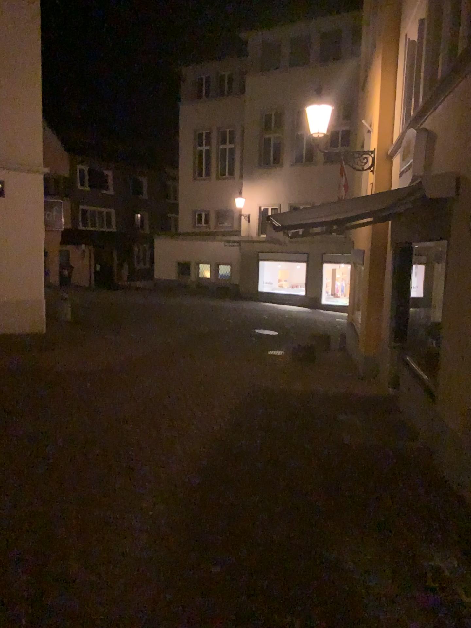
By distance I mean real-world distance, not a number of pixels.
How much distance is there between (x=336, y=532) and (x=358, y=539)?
15 centimetres

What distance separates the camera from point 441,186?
4566 millimetres

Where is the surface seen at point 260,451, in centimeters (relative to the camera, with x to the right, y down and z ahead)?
(24, 134, 488)

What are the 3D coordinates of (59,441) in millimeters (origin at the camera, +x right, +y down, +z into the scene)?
(-1547, 1185, 4621)

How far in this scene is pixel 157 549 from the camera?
309cm

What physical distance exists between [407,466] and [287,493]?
122 cm

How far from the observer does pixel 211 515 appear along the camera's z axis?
359 cm

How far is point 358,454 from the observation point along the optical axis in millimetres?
4820

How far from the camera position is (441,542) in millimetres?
3236

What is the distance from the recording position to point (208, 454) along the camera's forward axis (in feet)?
15.7

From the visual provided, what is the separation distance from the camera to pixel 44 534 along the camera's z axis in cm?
312

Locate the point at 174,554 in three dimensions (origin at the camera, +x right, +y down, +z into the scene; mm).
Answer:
(-351, 1439, 3053)

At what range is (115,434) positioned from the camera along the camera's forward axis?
496cm

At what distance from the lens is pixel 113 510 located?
3514 millimetres

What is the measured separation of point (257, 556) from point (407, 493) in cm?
151
